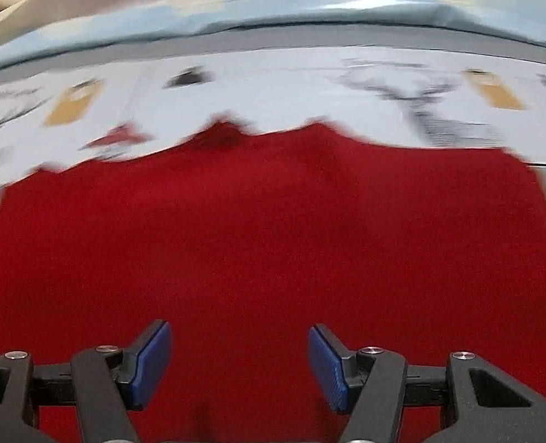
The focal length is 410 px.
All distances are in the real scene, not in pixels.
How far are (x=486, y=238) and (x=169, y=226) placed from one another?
238mm

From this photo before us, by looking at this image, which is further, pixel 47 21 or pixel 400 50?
pixel 47 21

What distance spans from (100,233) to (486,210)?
30.3 cm

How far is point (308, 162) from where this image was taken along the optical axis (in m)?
0.344

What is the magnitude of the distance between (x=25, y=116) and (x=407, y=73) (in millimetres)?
554

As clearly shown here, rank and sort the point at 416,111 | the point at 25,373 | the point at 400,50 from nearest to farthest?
1. the point at 25,373
2. the point at 416,111
3. the point at 400,50

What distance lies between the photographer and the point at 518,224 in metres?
0.293

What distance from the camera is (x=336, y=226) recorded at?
0.292 metres

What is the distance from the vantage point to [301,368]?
0.219 metres

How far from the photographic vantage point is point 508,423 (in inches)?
2.35

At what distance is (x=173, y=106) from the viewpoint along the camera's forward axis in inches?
19.35

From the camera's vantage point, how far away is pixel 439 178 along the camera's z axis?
32.8cm

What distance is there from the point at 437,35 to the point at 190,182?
1.991 ft

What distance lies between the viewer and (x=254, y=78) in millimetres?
542

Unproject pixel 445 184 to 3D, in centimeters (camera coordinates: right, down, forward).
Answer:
(14.4, -3.2, 32.4)

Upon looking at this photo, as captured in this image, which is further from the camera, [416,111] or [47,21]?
[47,21]

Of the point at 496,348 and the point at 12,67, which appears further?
the point at 12,67

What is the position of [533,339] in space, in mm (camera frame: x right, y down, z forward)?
(173, 76, 225)

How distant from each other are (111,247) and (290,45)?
1.586 ft

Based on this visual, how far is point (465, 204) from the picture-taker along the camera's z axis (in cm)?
30.8

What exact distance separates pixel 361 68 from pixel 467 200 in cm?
32.1

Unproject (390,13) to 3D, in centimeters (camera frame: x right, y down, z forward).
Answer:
(23.2, -40.1, 70.5)

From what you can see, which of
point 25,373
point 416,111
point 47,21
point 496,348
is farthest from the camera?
point 47,21
